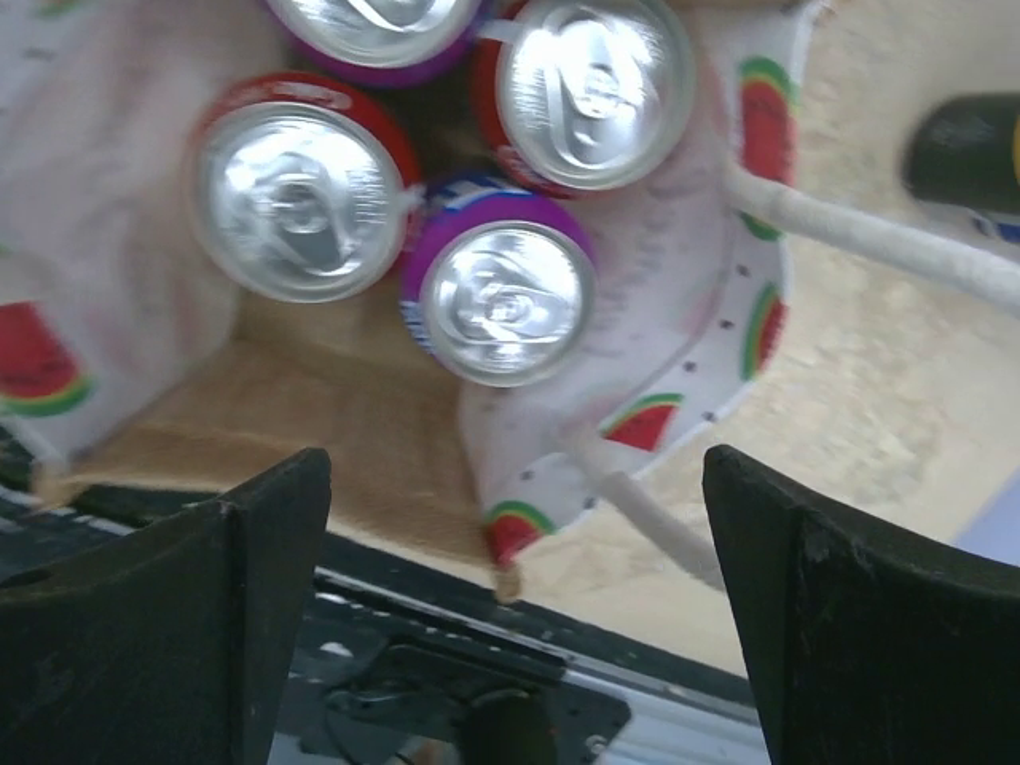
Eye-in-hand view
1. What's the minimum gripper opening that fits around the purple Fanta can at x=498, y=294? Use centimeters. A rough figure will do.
About 6 centimetres.
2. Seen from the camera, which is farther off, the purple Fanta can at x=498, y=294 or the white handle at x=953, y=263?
The purple Fanta can.
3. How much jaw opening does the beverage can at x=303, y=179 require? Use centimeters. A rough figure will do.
About 6 centimetres.
